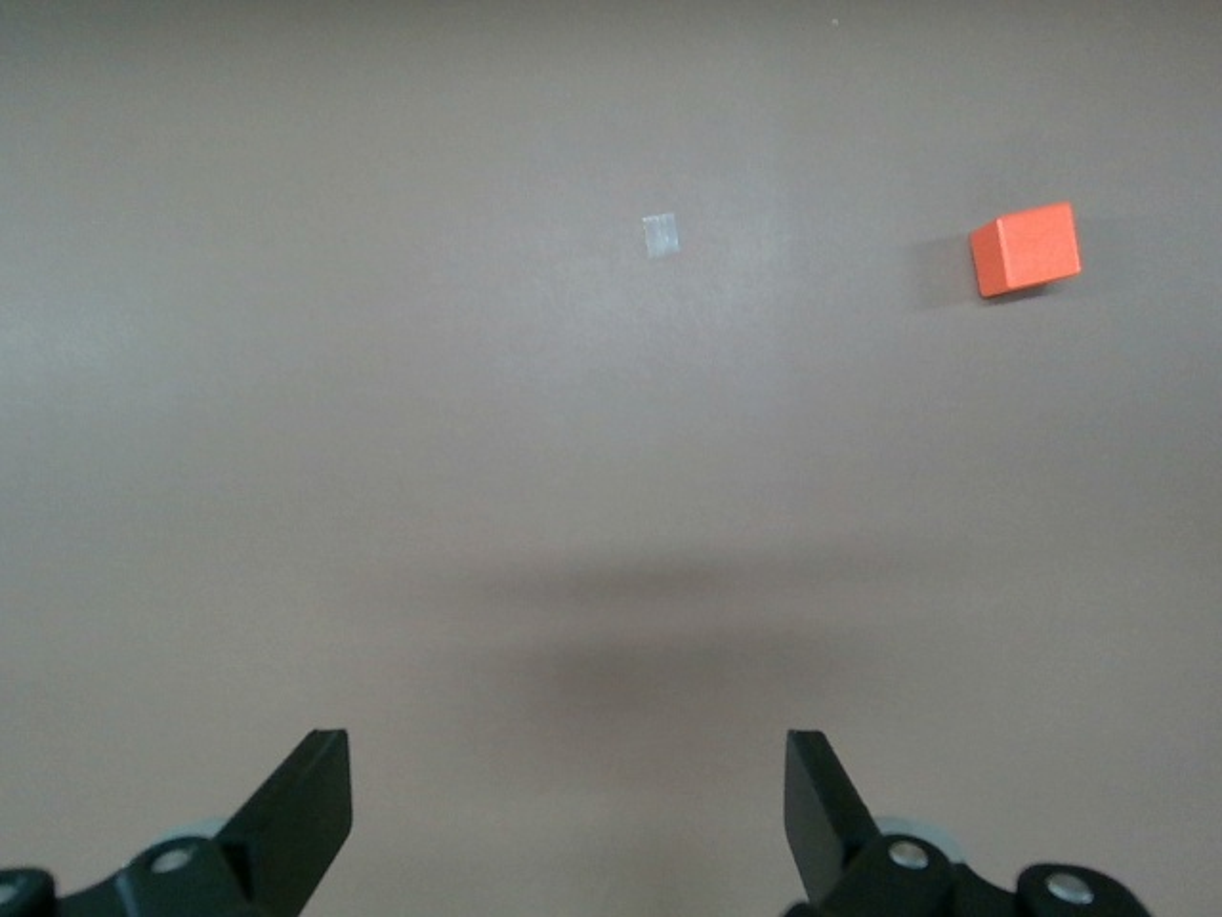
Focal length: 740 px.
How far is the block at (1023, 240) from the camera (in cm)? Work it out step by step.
Physical span ≈ 5.0 cm
Edges: (1017, 212), (1034, 284)
Apparent span = √((1034 - 1017)² + (284 - 212)²) = 74 px
Distance from the camera = focal length · physical span / apparent span = 740 · 5.0 / 74 = 50.0 cm
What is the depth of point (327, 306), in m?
0.586
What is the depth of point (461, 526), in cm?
59.4
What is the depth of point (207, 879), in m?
0.099
